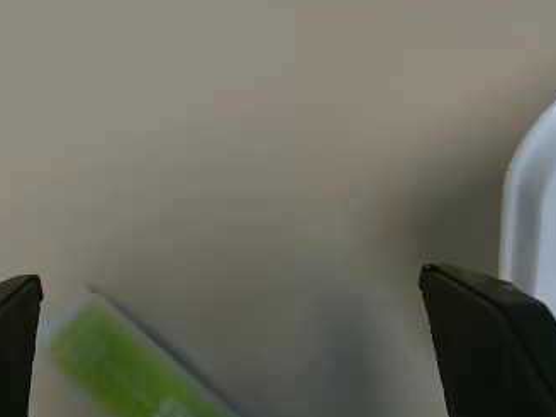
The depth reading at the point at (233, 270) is 19.3 cm.
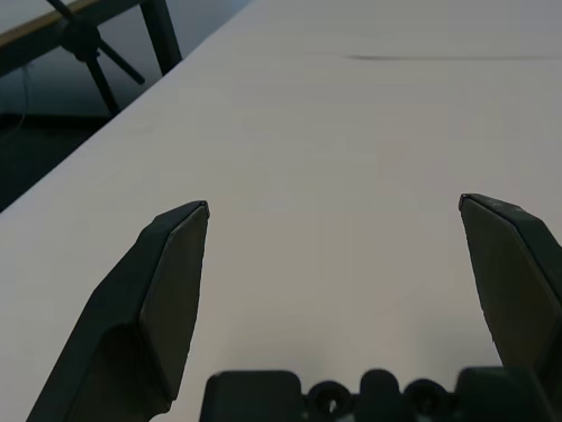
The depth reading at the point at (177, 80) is 45.2 cm.
